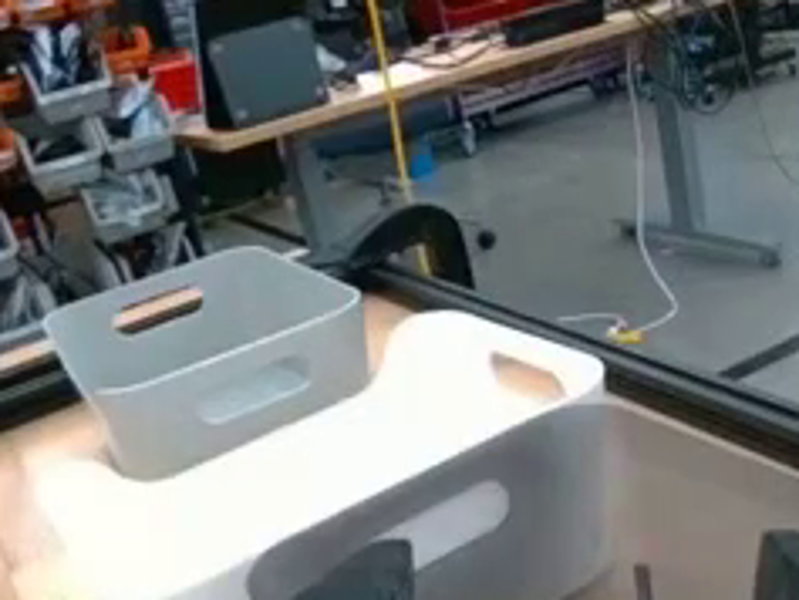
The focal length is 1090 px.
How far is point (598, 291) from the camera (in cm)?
319.2
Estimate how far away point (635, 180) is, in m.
4.183
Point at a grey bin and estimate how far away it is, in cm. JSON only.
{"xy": [176, 338], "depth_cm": 68.2}
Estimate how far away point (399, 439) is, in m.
0.505
